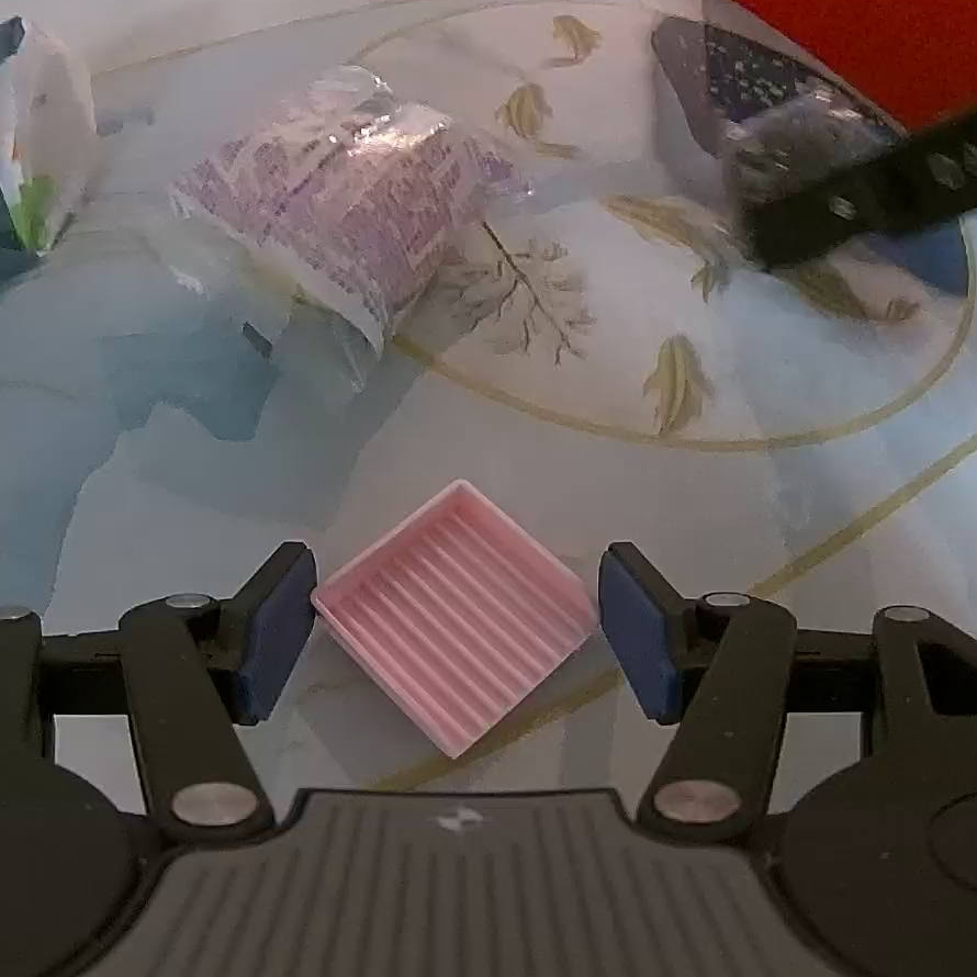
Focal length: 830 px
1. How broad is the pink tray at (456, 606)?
around 4.0 cm
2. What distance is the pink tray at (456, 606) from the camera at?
around 15.3 cm
